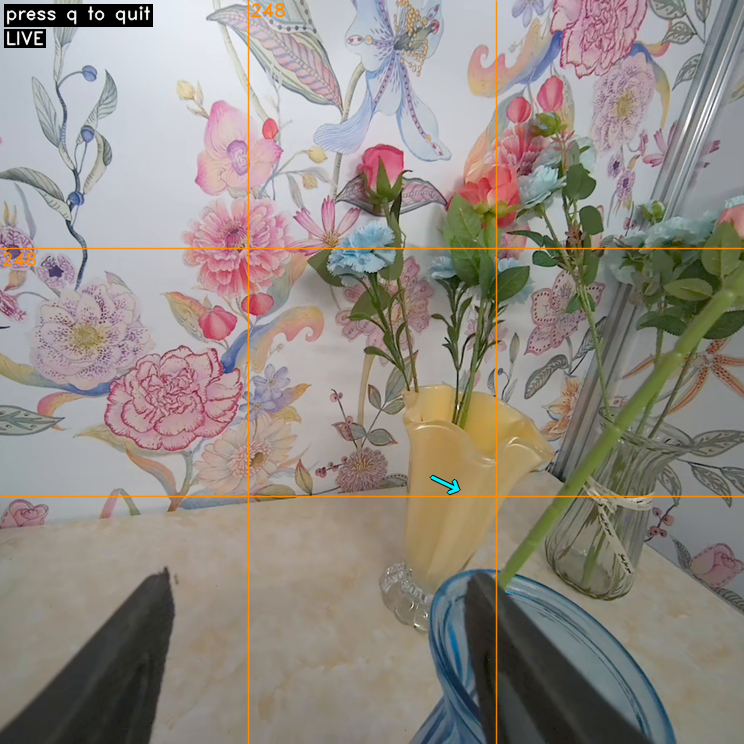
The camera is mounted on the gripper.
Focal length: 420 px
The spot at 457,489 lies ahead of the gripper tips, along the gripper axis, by 0.228 meters.
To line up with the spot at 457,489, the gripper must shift right.
